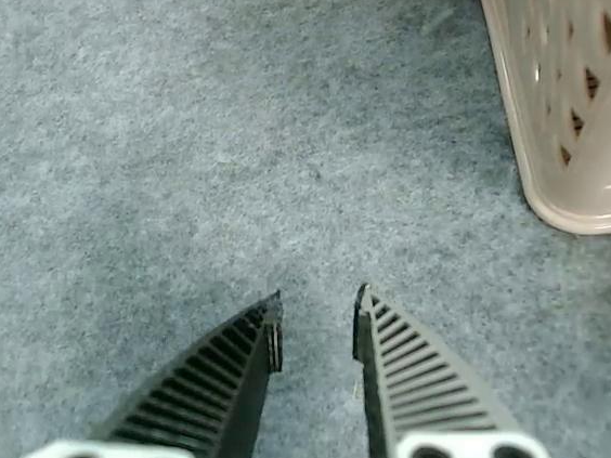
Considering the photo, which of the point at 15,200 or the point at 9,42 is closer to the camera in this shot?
the point at 15,200

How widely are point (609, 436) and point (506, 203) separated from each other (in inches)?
2.97

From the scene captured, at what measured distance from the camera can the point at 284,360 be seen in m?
0.161

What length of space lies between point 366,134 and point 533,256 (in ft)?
0.248

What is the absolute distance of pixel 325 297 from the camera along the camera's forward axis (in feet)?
0.552

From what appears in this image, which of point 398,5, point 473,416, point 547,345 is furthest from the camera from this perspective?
point 398,5

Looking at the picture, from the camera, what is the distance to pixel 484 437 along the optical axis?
0.245 feet

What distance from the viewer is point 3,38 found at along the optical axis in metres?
0.279

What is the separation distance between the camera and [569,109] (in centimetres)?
12.7

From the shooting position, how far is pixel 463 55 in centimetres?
19.7

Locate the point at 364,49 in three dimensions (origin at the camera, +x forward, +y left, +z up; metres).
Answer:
(0.211, -0.025, 0.077)

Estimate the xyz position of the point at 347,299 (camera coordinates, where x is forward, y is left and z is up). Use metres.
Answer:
(0.166, -0.014, -0.024)

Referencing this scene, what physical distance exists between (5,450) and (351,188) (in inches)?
6.12

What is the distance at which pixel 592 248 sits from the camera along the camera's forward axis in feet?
0.508

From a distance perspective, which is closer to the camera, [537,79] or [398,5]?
[537,79]

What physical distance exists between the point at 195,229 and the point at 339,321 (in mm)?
70

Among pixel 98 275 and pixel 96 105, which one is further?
pixel 96 105

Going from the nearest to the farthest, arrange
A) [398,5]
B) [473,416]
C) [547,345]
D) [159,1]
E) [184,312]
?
[473,416], [547,345], [184,312], [398,5], [159,1]

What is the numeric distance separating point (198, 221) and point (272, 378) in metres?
0.070

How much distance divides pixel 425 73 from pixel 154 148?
0.120 metres

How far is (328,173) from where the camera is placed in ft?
0.620

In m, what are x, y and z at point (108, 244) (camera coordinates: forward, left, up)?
(0.201, 0.080, -0.006)

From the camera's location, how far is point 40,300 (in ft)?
0.647
